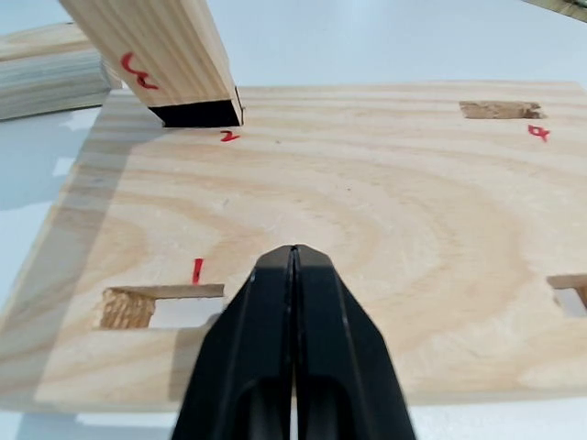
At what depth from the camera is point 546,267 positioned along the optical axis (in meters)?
0.108

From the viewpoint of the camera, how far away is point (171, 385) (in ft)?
0.291

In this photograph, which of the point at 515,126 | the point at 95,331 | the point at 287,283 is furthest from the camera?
the point at 515,126

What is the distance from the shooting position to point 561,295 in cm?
10.9

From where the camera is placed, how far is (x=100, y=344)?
0.096 metres

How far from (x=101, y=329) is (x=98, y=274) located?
2.3 cm

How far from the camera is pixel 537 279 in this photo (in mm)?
106

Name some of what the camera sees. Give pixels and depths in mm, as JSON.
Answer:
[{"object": "leg", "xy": [157, 45], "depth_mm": 122}, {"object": "seat board", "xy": [384, 238], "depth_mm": 118}]

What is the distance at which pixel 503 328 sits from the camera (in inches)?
3.77

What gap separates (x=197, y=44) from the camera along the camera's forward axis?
123mm

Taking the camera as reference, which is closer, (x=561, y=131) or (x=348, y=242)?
(x=348, y=242)

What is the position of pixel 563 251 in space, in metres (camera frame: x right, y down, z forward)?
(0.110, 0.006, 0.112)

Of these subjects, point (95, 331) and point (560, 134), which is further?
point (560, 134)

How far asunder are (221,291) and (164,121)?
0.354 ft

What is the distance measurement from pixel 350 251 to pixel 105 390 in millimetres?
98

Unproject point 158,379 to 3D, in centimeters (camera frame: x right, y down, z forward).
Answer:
(-4.3, 4.6, 9.0)

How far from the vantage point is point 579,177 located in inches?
5.26

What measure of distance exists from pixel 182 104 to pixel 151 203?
5.8 centimetres
